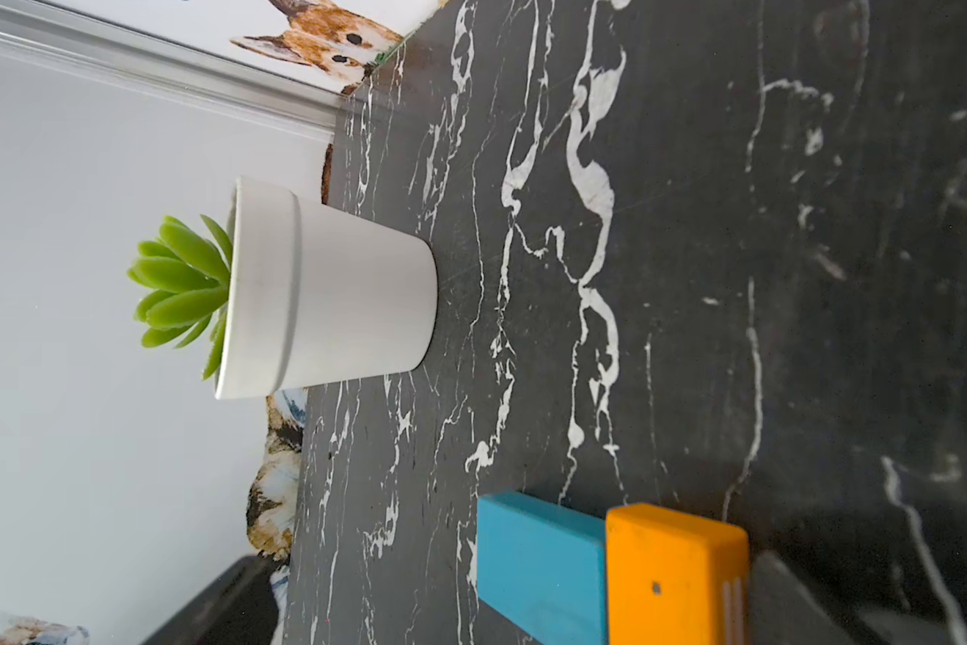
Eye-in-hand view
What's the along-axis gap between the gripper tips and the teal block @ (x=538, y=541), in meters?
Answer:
0.024 m
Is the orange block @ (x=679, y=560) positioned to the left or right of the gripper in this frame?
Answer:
right
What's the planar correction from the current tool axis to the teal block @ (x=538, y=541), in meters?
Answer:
0.005 m right, 0.020 m down
